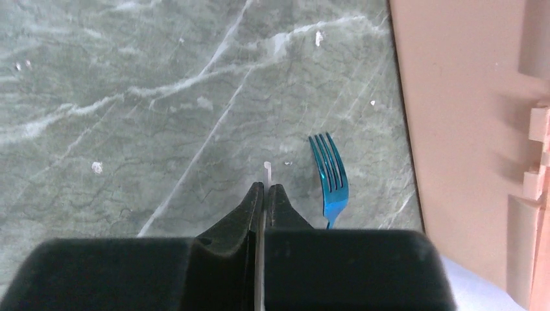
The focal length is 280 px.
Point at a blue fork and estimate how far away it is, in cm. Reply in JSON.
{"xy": [329, 175], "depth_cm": 18.6}
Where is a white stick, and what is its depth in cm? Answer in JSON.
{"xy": [266, 168], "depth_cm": 17.1}
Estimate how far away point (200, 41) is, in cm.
13.2
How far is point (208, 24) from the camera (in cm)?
13.2
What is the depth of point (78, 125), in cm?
10.9
